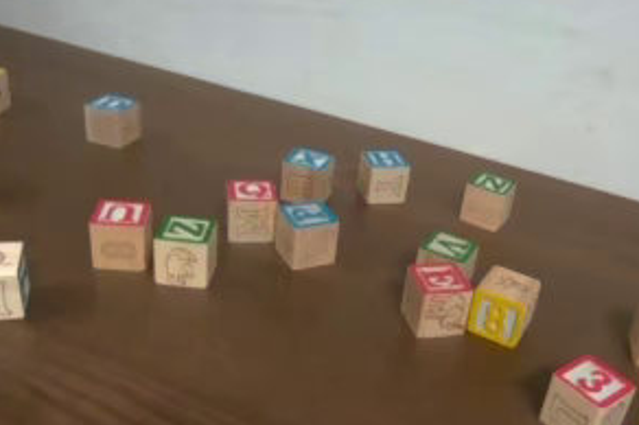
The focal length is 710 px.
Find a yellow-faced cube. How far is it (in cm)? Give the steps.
Location: (508, 292)
Opposite edges: (492, 339), (514, 273)
Size in the image = sqrt((514 - 492)^2 + (339 - 273)^2) = 70 px
Real size: about 4.0 cm
Depth = focal length * real size / size in the image = 710 * 4.0 / 70 = 40.6 cm
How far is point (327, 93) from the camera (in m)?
0.670
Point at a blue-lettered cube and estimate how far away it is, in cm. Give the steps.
Location: (307, 228)
Opposite edges: (307, 202), (307, 268)
Size in the image = 268 - 202 = 66 px
Real size: about 4.1 cm
Depth = focal length * real size / size in the image = 710 * 4.1 / 66 = 44.1 cm
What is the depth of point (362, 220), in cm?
51.2
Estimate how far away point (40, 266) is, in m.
0.411
